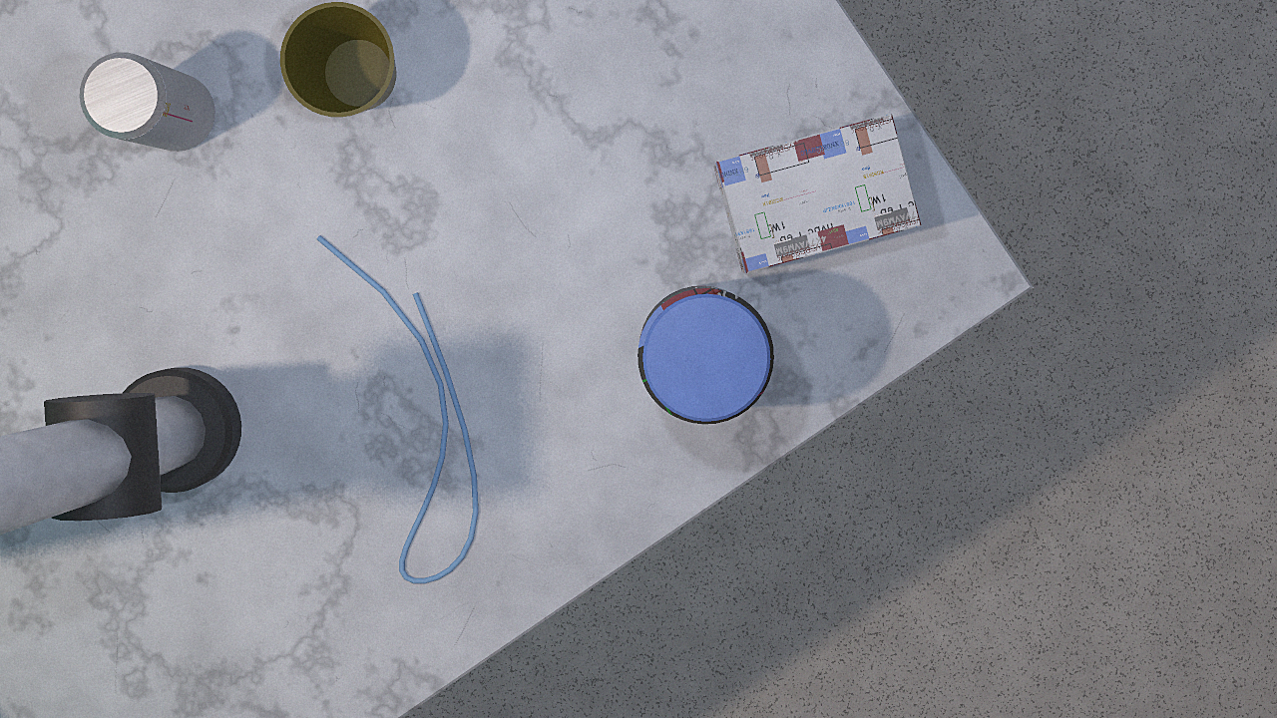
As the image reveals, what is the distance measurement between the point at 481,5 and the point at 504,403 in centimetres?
27.2

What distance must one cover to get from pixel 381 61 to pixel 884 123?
0.343m

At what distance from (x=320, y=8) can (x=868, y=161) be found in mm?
363

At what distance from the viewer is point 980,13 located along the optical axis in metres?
2.137

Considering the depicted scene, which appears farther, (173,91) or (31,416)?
(31,416)

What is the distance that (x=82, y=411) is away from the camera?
1.042m

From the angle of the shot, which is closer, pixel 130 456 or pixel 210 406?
pixel 130 456

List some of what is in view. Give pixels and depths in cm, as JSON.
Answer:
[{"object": "can", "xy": [146, 103], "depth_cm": 110.9}]

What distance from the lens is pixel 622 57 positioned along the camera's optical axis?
4.063 feet

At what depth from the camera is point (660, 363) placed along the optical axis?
111.4 cm

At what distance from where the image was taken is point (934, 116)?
2.144 meters

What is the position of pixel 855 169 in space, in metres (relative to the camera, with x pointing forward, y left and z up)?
(1.173, -0.140, 0.123)

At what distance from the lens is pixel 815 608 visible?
217.7 centimetres

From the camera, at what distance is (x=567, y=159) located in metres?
1.242

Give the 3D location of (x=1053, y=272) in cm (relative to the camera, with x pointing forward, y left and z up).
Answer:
(215.2, -49.1, 10.2)

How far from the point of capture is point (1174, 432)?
2162mm

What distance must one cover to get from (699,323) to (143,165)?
415 mm

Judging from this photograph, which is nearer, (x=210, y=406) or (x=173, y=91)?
(x=173, y=91)
